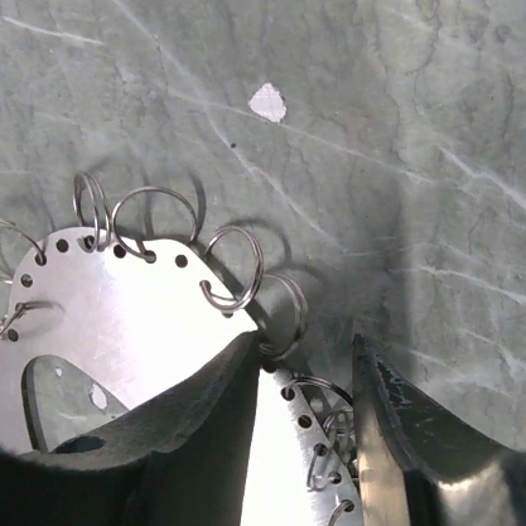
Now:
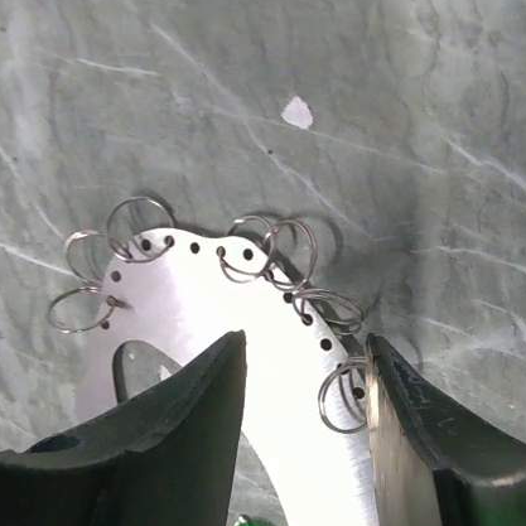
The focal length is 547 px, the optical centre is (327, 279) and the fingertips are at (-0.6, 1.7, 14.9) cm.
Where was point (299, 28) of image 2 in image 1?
[275, 2]
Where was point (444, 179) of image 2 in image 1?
[434, 191]
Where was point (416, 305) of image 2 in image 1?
[393, 331]
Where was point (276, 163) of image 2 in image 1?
[240, 159]
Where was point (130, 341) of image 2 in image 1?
[44, 355]
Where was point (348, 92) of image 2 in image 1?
[329, 82]
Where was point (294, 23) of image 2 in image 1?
out of view
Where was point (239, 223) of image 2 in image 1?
[190, 227]
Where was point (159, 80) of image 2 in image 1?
[104, 51]
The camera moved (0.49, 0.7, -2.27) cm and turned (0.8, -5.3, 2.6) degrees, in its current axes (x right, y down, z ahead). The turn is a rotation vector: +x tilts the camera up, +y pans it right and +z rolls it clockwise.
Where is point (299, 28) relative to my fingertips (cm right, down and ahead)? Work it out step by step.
Match in image 1: (275, 2)
Lens distortion: small
With the camera's turn undone = (275, 2) rotated by (-0.8, 5.3, -2.6) degrees = (314, 14)
Shift in x = 314 - 299 = 15 px
Pixels from centre = 314 - 327 = -13 px
Depth = (focal length × move right - pixels from centre × move ahead) / shift = (547 × 0.49 - (-13) × (-2.27)) / 15 = (268.03 - 29.51) / 15 = 238.52 / 15 = 15.9 cm
Right of the camera = (x - centre x) × depth / focal length = (299 - 327) × 15.9 / 547 = -0.8 cm
Down from the camera = (y - centre y) × depth / focal length = (28 - 279) × 15.9 / 547 = -7.3 cm
From the fingertips = (right, down, depth) - fingertips = (-0.8, -7.3, 15.9) - (-0.6, 1.7, 14.9) = (-0.2, -9.0, 1.0) cm
Would closing now pinch that exact spot? no
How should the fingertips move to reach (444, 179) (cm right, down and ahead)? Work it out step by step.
Match in image 1: (434, 191)
Lens distortion: small
With the camera's turn undone = (434, 191) rotated by (-0.8, 5.3, -2.6) degrees = (483, 191)
Shift in x = 483 - 444 = 39 px
Pixels from centre = 483 - 327 = 156 px
Depth = (focal length × move right - pixels from centre × move ahead) / shift = (547 × 0.49 - 156 × (-2.27)) / 39 = (268.03 - (-354.12)) / 39 = 622.15 / 39 = 16.0 cm
Right of the camera = (x - centre x) × depth / focal length = (444 - 327) × 16.0 / 547 = 3.4 cm
Down from the camera = (y - centre y) × depth / focal length = (179 - 279) × 16.0 / 547 = -2.9 cm
From the fingertips = (right, down, depth) - fingertips = (3.4, -2.9, 16.0) - (-0.6, 1.7, 14.9) = (4.0, -4.6, 1.1) cm
Would closing now pinch that exact spot? no
